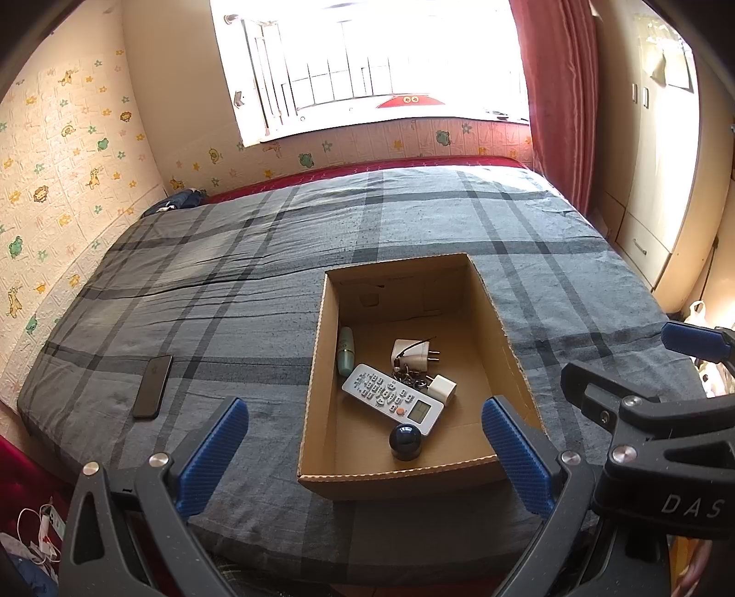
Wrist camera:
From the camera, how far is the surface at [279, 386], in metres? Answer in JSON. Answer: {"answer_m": 0.414}
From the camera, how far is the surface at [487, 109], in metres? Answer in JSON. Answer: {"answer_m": 1.211}
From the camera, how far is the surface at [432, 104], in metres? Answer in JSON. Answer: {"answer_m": 1.488}
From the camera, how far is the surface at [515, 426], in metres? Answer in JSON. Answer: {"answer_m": 0.086}
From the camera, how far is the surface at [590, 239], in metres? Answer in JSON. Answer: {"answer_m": 0.541}
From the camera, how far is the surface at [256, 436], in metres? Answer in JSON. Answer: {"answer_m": 0.351}
